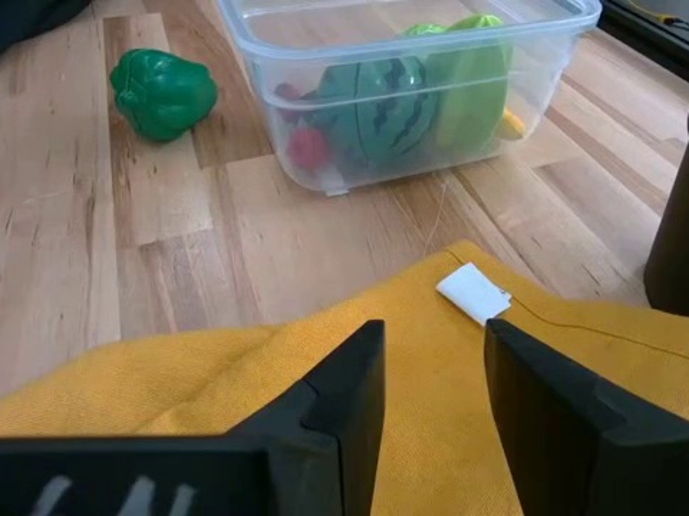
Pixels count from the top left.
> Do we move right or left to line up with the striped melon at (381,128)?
left
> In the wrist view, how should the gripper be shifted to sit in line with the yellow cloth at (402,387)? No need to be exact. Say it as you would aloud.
left by seven millimetres; down by forty-six millimetres
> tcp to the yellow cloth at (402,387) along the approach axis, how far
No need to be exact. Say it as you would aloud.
forty-six millimetres
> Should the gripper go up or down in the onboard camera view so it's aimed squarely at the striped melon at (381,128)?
up
